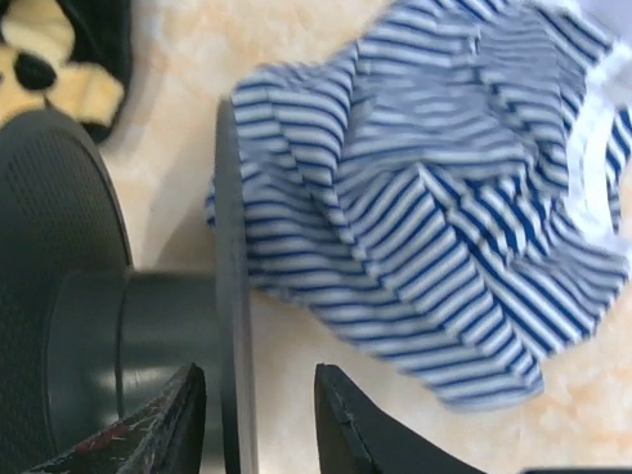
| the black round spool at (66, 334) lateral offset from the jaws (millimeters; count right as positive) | -72 |
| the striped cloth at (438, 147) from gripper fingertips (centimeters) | 19 |
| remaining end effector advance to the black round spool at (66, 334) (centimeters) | 4 |
